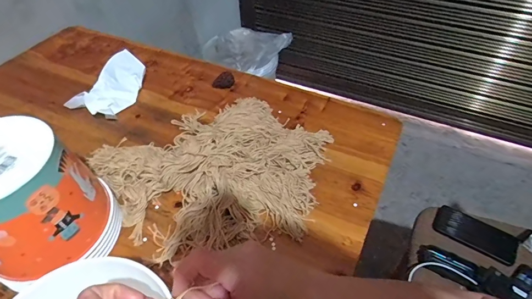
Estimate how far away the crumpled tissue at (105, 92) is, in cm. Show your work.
Edge pixels: (70, 108), (128, 50)
Physical size across the view ~ 16.3 cm
Size in pixels = sqrt((128 - 70)**2 + (108 - 50)**2) = 82 px
Focal length ~ 340 px
Distance = focal length * physical size / size in pixels = 340 * 16.3 / 82 = 67.6 cm
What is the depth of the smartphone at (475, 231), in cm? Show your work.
Edge pixels: (435, 215), (516, 254)
Physical size across the view ~ 21.0 cm
Size in pixels = sqrt((516 - 435)**2 + (254 - 215)**2) = 90 px
Distance = focal length * physical size / size in pixels = 340 * 21.0 / 90 = 79.3 cm
